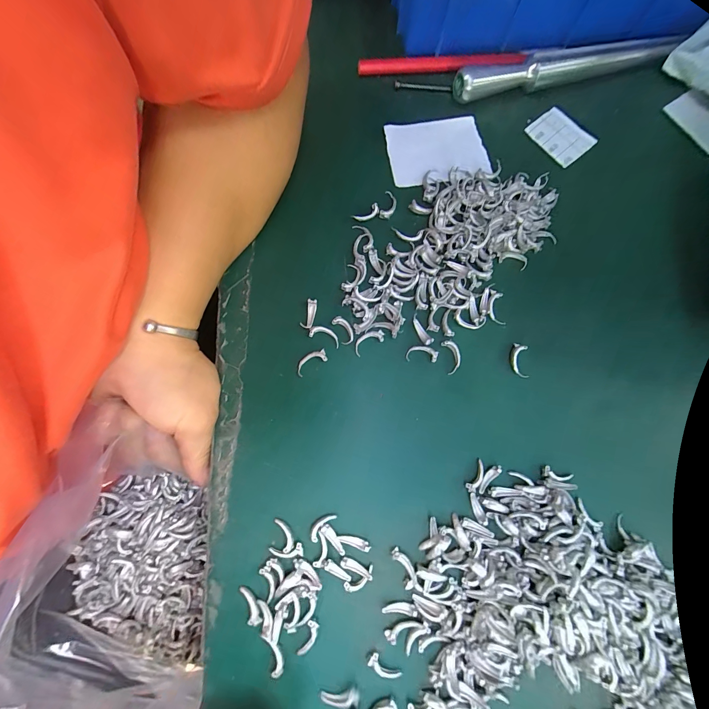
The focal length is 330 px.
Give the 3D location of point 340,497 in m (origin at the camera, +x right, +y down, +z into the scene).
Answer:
(-0.009, 0.090, 0.205)

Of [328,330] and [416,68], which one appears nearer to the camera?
[328,330]

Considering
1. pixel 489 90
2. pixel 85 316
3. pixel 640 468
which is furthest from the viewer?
pixel 489 90

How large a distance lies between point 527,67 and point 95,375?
356mm

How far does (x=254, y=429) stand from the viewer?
8.33 inches

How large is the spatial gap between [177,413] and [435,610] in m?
0.188

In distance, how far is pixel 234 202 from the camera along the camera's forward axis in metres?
0.204

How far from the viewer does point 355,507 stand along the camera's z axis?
0.672 feet

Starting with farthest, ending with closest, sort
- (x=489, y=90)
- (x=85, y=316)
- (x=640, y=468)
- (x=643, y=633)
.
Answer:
(x=489, y=90) > (x=640, y=468) > (x=643, y=633) > (x=85, y=316)

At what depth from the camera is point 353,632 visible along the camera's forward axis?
19.0cm

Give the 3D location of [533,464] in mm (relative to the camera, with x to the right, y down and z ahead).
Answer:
(117, 72, 213)

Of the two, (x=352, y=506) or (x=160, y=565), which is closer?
(x=352, y=506)

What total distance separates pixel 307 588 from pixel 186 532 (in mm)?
108

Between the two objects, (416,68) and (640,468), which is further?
(416,68)

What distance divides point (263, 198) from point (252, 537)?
0.713 feet

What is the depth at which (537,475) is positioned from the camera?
21.1 centimetres

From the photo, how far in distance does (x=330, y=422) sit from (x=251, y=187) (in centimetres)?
15.9

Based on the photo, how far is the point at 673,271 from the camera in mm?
270

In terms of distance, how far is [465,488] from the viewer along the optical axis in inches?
8.19

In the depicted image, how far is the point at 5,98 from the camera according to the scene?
0.099m

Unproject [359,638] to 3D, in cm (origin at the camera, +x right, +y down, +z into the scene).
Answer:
(0.3, 16.5, 19.0)

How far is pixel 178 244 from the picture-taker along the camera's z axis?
0.625 ft
